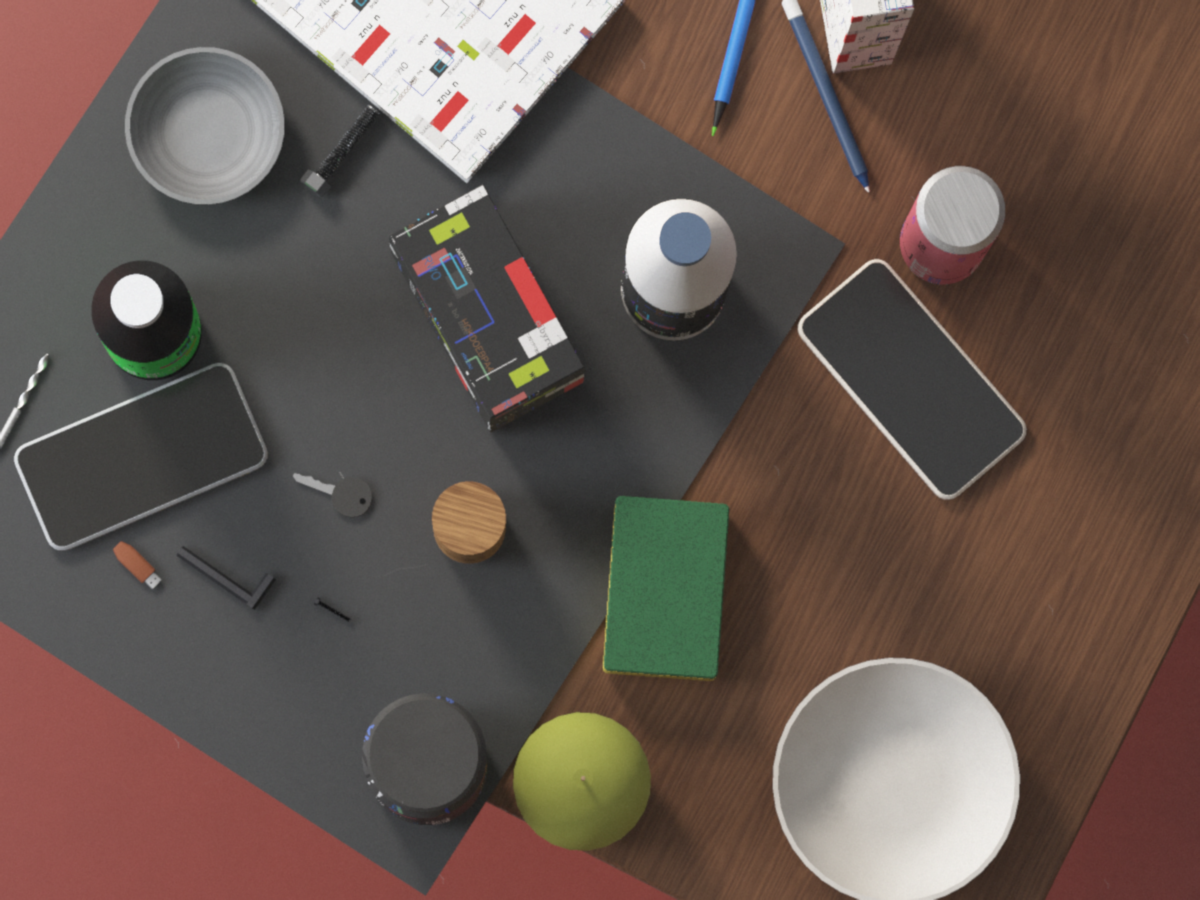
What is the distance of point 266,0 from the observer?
3.132 m

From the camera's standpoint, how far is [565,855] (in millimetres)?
3757

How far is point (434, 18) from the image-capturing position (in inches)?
123.34

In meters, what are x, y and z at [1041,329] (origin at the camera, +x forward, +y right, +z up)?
(3.137, 0.274, 0.075)

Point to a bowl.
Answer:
(896,781)

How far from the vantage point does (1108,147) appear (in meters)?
3.151

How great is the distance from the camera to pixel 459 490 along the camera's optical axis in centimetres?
305.5

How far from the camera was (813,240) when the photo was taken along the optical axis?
3138mm

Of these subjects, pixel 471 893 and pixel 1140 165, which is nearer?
pixel 1140 165

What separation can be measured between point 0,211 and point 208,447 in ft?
2.446

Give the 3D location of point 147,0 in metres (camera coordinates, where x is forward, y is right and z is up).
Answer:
(3.822, -0.342, 0.340)

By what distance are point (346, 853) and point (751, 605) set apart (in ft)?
2.385

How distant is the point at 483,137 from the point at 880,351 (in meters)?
0.279

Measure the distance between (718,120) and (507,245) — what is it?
174mm

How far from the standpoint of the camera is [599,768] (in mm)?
3026

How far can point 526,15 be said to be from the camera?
313.4 cm

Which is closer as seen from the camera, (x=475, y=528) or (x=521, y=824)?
(x=475, y=528)

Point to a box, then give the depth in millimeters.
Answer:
[486, 308], 3054 millimeters
